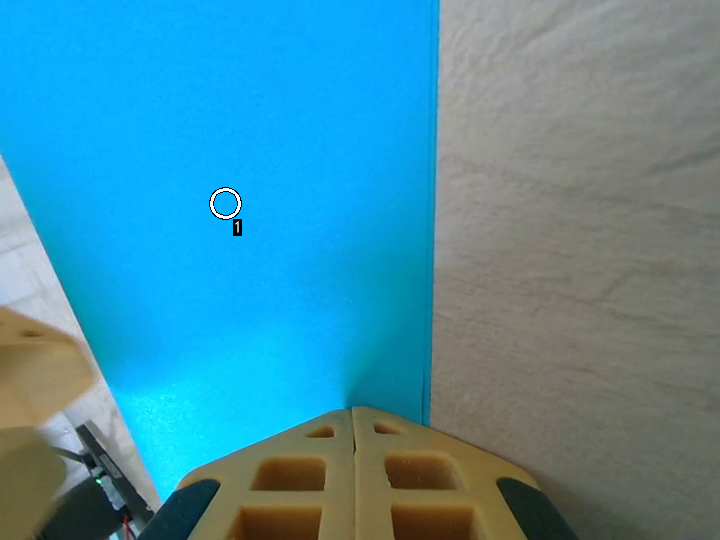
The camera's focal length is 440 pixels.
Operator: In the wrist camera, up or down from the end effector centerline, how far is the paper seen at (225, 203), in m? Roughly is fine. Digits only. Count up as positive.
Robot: 0.05
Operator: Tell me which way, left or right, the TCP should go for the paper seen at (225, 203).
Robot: left
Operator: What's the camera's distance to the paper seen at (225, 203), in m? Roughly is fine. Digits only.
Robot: 0.08
